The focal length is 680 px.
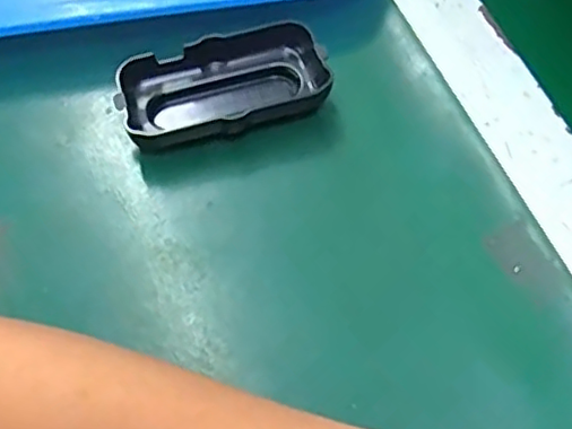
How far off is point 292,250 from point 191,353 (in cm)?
7.1

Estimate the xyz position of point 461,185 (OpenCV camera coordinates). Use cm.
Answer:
(8.9, -1.5, 35.4)

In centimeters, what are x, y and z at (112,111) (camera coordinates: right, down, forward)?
(-9.7, -5.8, 37.9)

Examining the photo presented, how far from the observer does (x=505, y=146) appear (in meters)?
0.369

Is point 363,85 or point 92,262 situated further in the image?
point 363,85

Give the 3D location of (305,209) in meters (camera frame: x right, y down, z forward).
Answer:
(0.010, -0.002, 0.349)

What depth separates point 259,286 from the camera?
1.087ft

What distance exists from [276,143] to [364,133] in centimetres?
4.8

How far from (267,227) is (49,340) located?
12.6 cm

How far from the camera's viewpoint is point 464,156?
0.363 metres

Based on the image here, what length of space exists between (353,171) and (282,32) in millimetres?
89

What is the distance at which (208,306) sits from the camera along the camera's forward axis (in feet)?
1.072

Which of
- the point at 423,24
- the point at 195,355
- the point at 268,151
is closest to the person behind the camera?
the point at 195,355

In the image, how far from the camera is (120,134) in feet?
1.220

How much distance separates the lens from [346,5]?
407mm

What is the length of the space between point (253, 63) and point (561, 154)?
173 mm

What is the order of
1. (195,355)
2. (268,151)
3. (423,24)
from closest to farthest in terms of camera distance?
(195,355) < (268,151) < (423,24)

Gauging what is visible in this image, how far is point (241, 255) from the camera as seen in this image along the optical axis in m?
0.339

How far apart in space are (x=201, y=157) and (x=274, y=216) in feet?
0.184

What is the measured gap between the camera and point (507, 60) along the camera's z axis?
1.314 feet

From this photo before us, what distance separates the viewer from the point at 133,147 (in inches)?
14.69

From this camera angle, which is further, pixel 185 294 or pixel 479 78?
pixel 479 78
